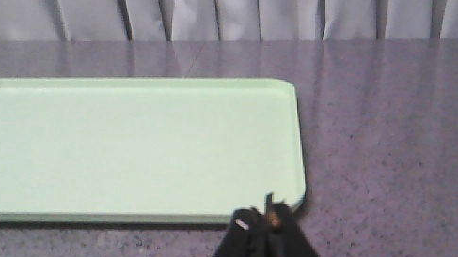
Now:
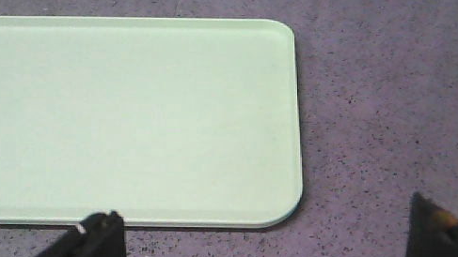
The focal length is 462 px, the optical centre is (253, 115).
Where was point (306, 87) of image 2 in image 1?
[307, 127]
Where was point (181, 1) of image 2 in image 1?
[191, 74]
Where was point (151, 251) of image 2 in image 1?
[146, 246]
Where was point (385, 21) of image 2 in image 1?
[381, 85]
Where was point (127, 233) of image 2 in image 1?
[122, 231]
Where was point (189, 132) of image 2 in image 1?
[192, 157]
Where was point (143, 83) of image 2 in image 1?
[150, 124]
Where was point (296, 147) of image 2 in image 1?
[299, 164]
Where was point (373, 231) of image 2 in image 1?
[382, 230]
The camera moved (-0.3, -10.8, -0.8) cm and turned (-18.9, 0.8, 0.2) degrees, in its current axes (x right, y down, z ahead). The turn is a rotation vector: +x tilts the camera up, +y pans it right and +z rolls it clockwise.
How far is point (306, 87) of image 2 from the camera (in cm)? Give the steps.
Same point in image 1: (307, 127)
Lens distortion: small
With the camera's turn undone = (307, 127) rotated by (18.9, -0.8, -0.2) degrees = (303, -30)
Disparity in y = -30 − 87 = -117 px
Pixels from centre = -30 − 115 = -145 px
Depth = (focal length × move down − pixels from centre × move ahead) ÷ disparity = (462 × (-10.8) − (-145) × (-0.8)) ÷ (-117) = (-4989.6 − 116) ÷ (-117) = -5105.6 ÷ (-117) = 43.6 cm
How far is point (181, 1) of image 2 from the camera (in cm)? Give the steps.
Same point in image 1: (191, 74)
Lens distortion: small
With the camera's turn undone = (191, 74) rotated by (18.9, -0.8, -0.2) degrees = (178, -90)
Disparity in y = -90 − 1 = -91 px
Pixels from centre = -90 − 115 = -205 px
Depth = (focal length × move down − pixels from centre × move ahead) ÷ disparity = (462 × (-10.8) − (-205) × (-0.8)) ÷ (-91) = (-4989.6 − 164) ÷ (-91) = -5153.6 ÷ (-91) = 56.6 cm
